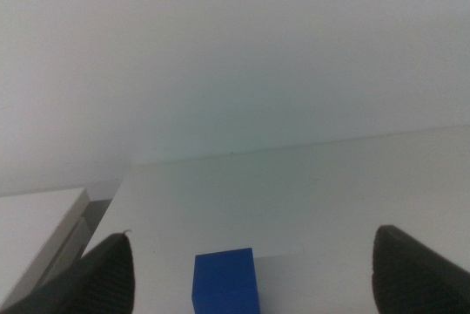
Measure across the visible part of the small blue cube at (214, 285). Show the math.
Actual size ≈ 5.0 cm
Edges: (192, 288), (255, 280)
Size in the image = √((255 − 192)² + (288 − 280)²) = 64 px
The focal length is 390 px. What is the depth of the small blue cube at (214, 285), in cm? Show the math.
Distance = focal length × actual size ÷ size in the image = 390 × 5.0 ÷ 64 = 30.5 cm
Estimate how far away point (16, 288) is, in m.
0.417
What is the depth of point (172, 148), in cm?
64.5
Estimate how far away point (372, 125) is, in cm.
62.9
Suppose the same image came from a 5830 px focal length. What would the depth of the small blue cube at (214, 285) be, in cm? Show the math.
Distance = focal length × actual size ÷ size in the image = 5830 × 5.0 ÷ 64 = 455.5 cm
